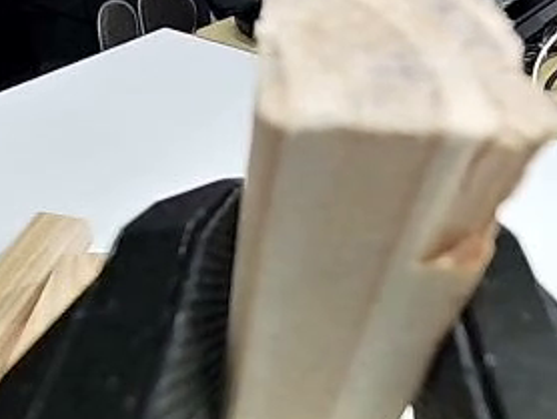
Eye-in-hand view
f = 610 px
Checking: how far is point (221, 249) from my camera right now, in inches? Approx. 3 inches
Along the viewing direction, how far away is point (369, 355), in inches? Approx. 3 inches
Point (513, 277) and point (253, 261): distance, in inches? Approx. 1 inch
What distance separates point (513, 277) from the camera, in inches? Approx. 3 inches
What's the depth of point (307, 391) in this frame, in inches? Approx. 3 inches
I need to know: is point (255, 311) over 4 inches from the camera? No
